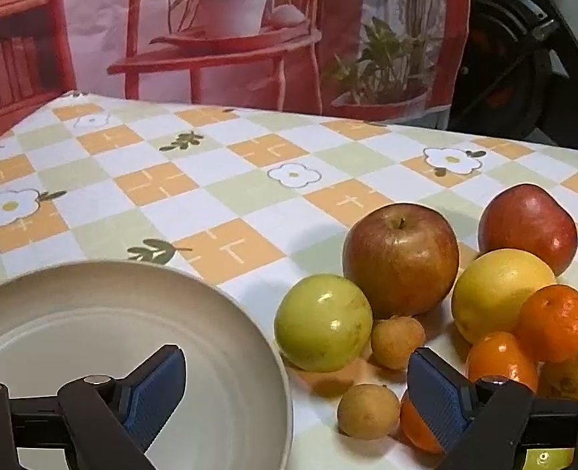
Q1. How much farther than the point at 5,450 is the point at 362,136 from the camera?
A1. I'd say 0.419 m.

Q2. How much farther than the point at 224,373 is the point at 471,179 from the camera?
A2. I'd say 0.184 m.

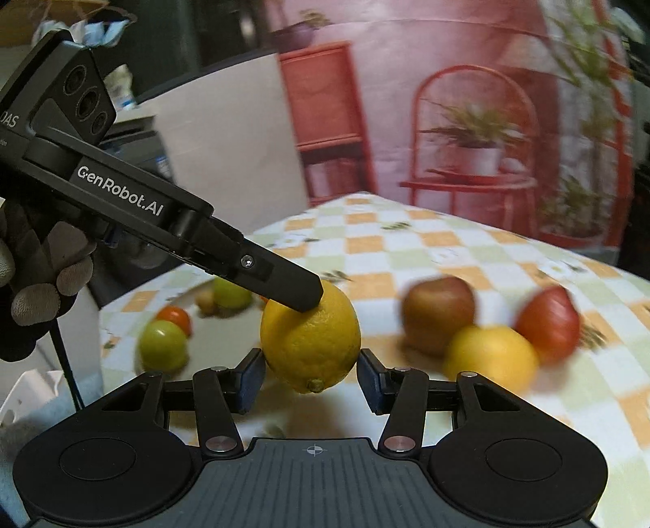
Q3. How much farther than the point at 325,409 is the point at 352,103 from the camera?
A3. I'd say 0.514 m.

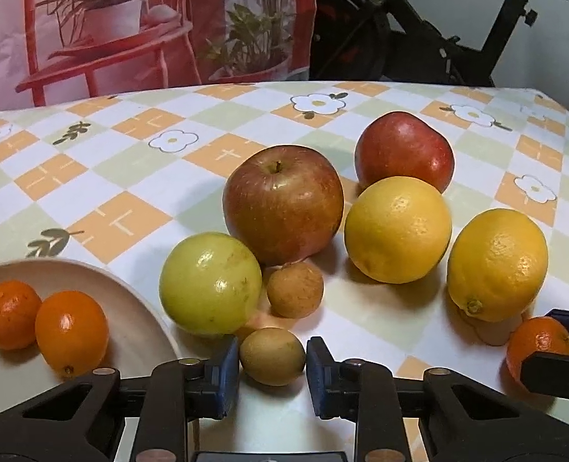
Q4. How much farther than the point at 237,424 is the point at 345,55 from the camera?
A4. I'd say 1.145 m.

